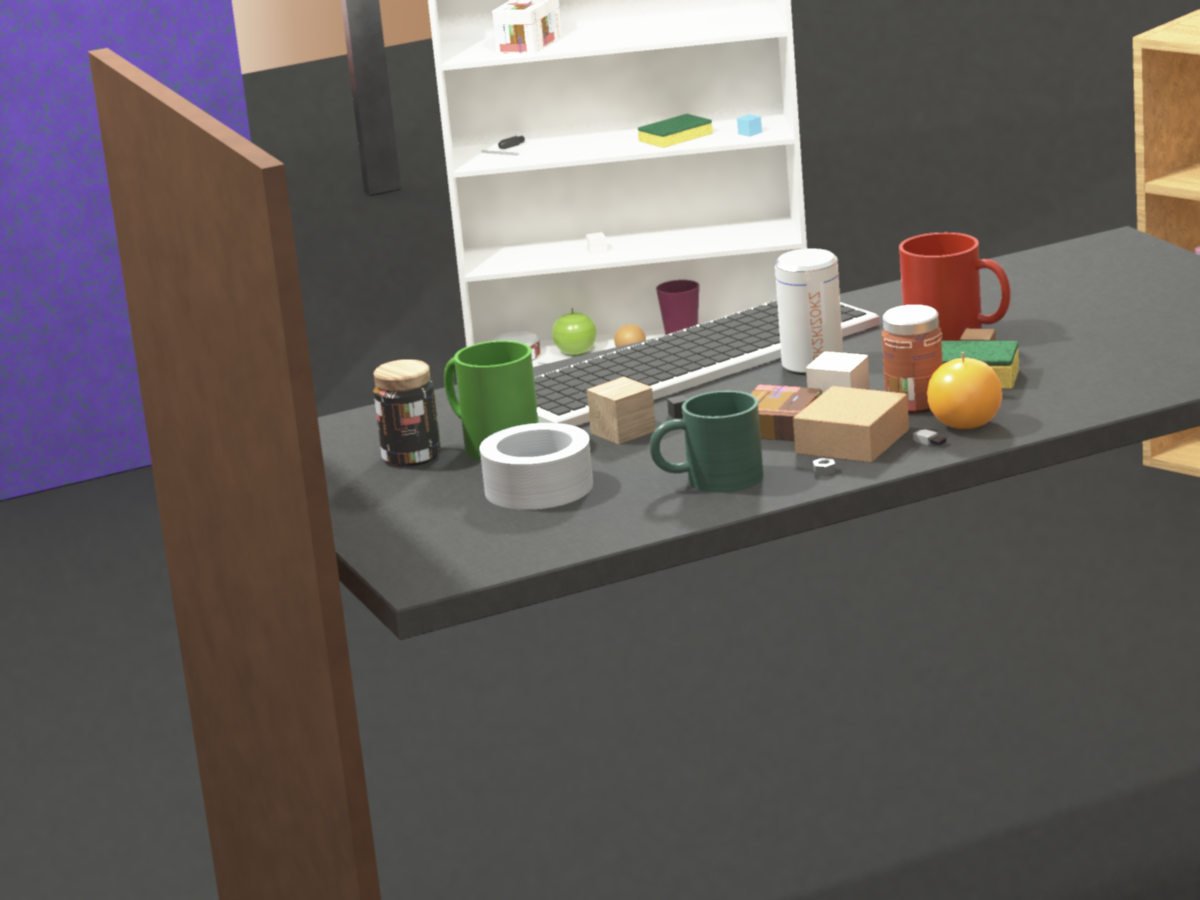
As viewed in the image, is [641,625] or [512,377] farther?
[641,625]

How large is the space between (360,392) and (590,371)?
2054mm

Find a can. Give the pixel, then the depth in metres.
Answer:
[808, 307], 3.116 metres

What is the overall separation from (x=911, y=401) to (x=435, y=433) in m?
0.484

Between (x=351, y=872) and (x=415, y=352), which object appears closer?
(x=351, y=872)

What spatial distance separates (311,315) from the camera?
18.407ft

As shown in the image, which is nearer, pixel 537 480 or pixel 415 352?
pixel 537 480

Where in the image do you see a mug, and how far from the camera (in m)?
[949, 281], 3.152 m

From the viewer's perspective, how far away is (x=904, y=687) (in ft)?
12.840

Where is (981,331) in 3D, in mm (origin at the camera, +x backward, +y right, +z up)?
(-3133, 404, 125)

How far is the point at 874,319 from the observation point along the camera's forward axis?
326.7cm

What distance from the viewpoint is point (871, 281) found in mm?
5502

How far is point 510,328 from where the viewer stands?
5.315 meters

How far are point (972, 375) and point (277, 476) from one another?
0.718 meters

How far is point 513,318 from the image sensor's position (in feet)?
17.417

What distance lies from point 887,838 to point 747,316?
0.686m

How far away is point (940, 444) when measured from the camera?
2.920 meters

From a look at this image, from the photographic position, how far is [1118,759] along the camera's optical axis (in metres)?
3.674

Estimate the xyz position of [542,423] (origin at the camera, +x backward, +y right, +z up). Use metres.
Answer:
(-2.947, -0.057, 0.026)
